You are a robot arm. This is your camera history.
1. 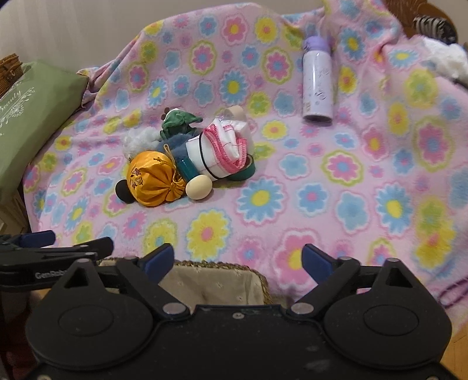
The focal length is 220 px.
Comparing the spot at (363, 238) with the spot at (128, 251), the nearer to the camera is the spot at (363, 238).
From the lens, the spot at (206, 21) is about 0.37 m away.
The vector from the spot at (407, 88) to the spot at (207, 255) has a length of 0.36 m.
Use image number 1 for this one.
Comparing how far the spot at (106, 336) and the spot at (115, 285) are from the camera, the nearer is the spot at (106, 336).
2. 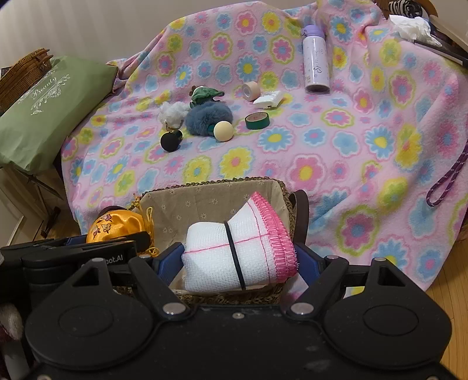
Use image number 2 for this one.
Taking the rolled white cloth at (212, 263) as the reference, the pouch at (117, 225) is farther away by 0.07 m.
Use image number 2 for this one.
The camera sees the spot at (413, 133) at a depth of 0.20 m.
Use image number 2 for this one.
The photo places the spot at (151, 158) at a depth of 0.41 m.
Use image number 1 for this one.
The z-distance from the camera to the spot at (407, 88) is 0.21 m.
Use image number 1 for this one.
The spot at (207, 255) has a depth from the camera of 0.26 m.
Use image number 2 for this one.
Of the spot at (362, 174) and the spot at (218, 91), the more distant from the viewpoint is the spot at (218, 91).
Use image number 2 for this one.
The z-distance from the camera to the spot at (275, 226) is 0.13 m.
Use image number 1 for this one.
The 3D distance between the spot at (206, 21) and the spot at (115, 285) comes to 0.51 m.
